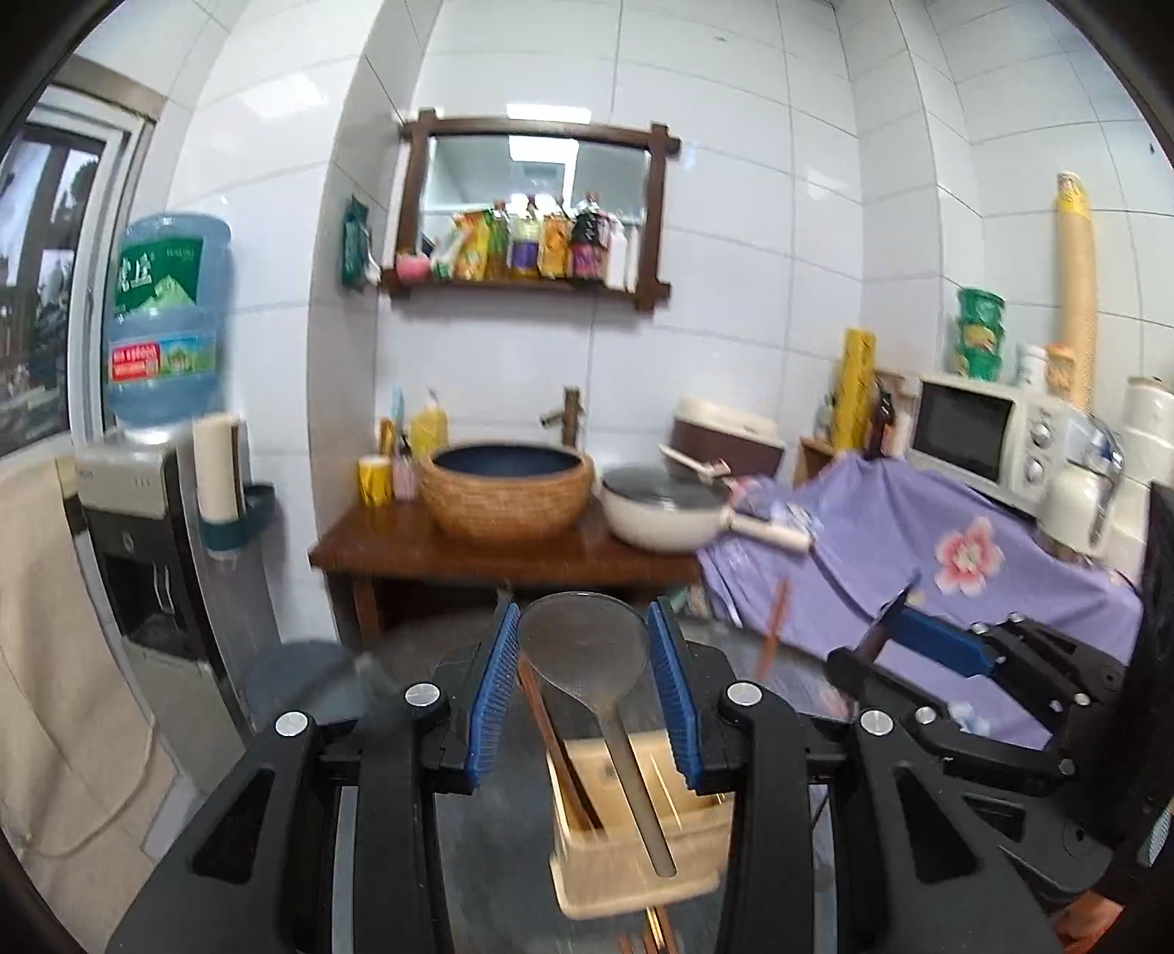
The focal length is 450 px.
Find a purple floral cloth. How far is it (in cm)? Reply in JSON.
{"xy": [894, 521], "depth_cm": 86.6}
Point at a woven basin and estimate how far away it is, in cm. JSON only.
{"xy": [483, 492], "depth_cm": 81.4}
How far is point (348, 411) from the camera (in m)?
0.960
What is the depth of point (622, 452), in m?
1.276
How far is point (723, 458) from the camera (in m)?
1.040
